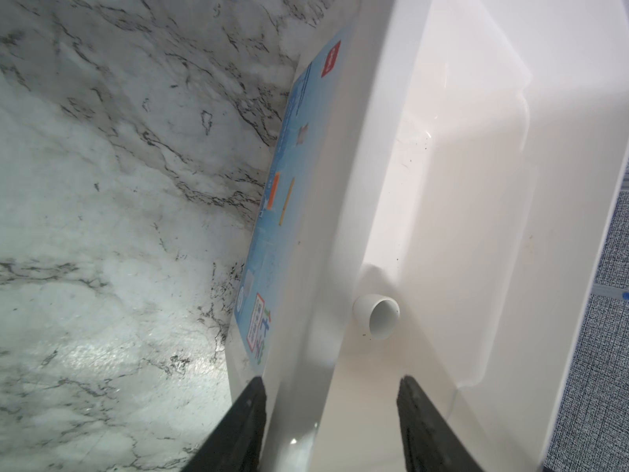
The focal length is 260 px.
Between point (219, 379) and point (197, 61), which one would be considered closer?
point (197, 61)

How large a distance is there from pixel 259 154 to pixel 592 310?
36.41 inches

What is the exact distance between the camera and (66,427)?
196mm

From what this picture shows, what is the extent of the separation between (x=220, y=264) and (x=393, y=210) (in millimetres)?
194

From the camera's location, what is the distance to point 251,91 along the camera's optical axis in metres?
0.222

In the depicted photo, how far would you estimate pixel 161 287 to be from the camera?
21.1 cm

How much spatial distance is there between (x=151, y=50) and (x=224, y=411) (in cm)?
27.7

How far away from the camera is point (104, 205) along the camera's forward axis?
19.0 cm

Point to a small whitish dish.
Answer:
(378,321)

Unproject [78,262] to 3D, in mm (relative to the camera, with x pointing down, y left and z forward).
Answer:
(17, 157, 187)

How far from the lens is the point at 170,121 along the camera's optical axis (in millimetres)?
200

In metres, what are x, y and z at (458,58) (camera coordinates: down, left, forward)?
(-0.125, -0.109, 0.195)

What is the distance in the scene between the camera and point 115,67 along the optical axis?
0.184m

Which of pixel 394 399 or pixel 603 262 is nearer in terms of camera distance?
pixel 394 399

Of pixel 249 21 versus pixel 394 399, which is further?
pixel 394 399

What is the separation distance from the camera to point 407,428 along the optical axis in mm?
79

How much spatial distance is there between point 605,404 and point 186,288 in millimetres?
953

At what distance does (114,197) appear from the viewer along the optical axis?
0.192 m
